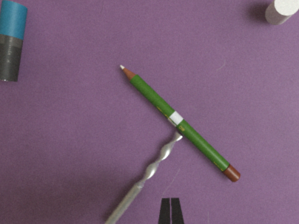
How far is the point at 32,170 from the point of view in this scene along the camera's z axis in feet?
0.707

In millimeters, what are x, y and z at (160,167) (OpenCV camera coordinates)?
(10, 48, 193)

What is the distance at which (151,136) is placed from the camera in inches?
7.63

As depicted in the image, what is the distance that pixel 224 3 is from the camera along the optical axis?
0.178 metres

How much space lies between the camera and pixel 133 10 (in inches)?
7.55

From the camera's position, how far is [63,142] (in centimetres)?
20.9

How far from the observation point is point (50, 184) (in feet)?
0.698

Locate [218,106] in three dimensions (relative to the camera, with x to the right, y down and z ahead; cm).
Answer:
(5.8, -0.5, 18.2)

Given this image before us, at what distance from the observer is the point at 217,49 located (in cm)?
18.0

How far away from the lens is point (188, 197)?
7.48 inches

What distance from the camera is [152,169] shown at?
18.9 cm

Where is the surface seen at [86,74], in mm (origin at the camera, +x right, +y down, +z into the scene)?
(-55, -33, 202)
